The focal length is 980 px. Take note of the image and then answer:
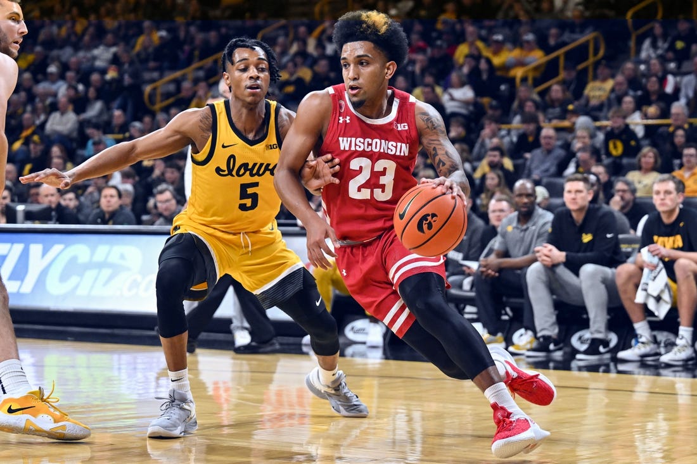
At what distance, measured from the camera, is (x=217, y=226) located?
5.19 metres

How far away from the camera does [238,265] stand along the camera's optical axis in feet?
17.4

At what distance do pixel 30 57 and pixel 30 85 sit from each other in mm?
1118

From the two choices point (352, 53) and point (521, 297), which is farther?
point (521, 297)

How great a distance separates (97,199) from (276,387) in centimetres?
729

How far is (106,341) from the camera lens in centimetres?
948

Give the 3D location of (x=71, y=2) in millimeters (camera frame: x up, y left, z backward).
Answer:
(4946, 5961, -21078)

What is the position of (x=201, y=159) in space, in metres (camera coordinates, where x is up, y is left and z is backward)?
(0.38, 0.78, -5.18)

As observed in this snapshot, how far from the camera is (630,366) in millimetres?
7887

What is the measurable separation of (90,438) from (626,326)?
5586 mm

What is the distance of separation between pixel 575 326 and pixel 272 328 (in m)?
2.77

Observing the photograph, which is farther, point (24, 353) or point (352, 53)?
point (24, 353)

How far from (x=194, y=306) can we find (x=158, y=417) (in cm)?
352

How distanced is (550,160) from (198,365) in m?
6.19

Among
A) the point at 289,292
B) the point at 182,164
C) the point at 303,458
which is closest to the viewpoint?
the point at 303,458

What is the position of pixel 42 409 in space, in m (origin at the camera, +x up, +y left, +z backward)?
(-0.81, 1.40, -4.49)

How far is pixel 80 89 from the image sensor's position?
712 inches

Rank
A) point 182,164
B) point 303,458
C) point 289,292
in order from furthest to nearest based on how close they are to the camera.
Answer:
point 182,164 > point 289,292 > point 303,458

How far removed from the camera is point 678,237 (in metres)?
8.29

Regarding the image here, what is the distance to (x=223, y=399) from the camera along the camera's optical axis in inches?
237

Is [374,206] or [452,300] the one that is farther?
[452,300]

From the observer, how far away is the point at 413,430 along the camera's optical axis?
4934 millimetres

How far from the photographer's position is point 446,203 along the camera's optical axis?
165 inches
